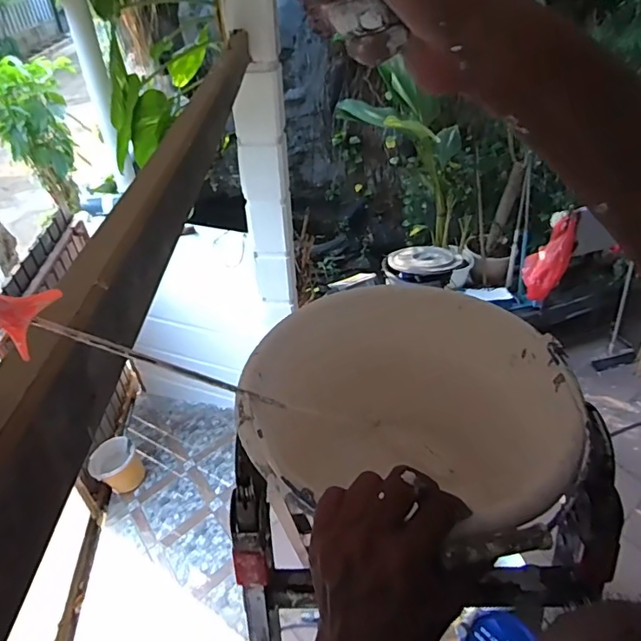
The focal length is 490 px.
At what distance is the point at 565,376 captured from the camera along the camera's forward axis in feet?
1.403

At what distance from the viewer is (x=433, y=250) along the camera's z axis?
265.7cm

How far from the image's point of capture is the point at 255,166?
218.1cm

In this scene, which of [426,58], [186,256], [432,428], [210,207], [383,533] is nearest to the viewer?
[426,58]

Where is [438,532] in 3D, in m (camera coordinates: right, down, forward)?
(0.072, 0.131, 0.302)

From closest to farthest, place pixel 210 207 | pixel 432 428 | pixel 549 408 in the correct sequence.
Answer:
pixel 549 408 < pixel 432 428 < pixel 210 207

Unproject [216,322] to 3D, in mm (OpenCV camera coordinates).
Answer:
(-598, 13, 2830)

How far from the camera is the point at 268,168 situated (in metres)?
2.178

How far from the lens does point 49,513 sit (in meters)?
0.413

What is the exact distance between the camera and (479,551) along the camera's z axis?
0.311m

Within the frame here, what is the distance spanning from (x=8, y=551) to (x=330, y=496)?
24.5 cm

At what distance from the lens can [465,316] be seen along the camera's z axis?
20.85 inches

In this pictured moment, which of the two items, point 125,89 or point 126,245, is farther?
point 125,89

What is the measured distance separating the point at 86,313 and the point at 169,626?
2367 millimetres

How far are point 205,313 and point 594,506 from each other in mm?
2558

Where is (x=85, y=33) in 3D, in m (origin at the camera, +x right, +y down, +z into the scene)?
(-1.039, -1.270, 2.173)

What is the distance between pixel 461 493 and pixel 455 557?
26.1 cm

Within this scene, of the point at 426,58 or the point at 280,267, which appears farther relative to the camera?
the point at 280,267

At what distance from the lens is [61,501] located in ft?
1.413

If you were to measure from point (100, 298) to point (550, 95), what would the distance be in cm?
45.5

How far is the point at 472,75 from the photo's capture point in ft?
0.852

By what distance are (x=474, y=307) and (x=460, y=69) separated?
0.303 meters

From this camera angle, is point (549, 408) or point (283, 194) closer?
point (549, 408)
